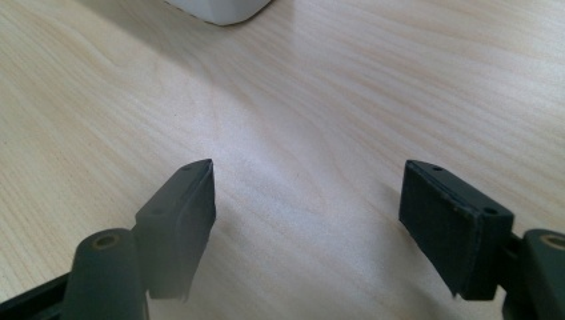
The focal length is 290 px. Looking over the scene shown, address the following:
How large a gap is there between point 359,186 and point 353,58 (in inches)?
2.70

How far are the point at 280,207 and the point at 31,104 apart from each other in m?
0.136

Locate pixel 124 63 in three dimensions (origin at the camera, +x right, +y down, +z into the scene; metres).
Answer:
(-0.083, -0.051, 0.152)

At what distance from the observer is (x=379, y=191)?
4.46 inches

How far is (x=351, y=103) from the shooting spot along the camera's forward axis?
13.3 centimetres

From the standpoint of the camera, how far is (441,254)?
2.91 inches

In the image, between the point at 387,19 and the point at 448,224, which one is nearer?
the point at 448,224

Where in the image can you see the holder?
(220, 7)

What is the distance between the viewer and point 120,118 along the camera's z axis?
0.136 meters

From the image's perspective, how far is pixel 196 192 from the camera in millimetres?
77

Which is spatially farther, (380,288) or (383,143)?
(383,143)

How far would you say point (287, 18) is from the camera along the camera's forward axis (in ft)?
0.529

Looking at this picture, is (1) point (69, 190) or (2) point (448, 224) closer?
(2) point (448, 224)

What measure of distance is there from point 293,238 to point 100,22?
0.168 metres

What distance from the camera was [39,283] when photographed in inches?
4.13

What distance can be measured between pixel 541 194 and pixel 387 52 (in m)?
0.089

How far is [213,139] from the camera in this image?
12.8 cm

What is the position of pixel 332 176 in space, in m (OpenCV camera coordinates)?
(0.020, 0.007, 0.117)
